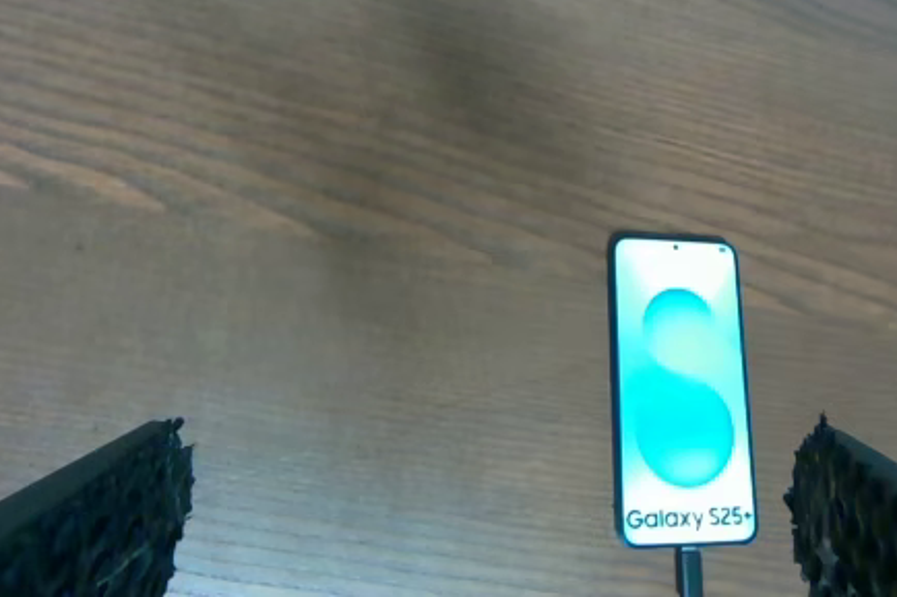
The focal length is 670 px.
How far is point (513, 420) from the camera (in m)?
0.335
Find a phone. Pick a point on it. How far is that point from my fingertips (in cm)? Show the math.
Where the fingertips would meet: pixel (490, 462), depth ≈ 9.5 cm
Phone: pixel (683, 443), depth ≈ 34.5 cm
Forward = object depth - fingertip depth = 34.5 - 9.5 = 25.0 cm
Right of the fingertips ≈ 9.6 cm
Down from the fingertips ≈ 7.8 cm
Straight-line distance = √(forward² + right² + down²) = √(25.0² + 9.6² + 7.8²) = 27.9 cm
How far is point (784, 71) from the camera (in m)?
0.435
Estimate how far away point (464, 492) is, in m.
0.321
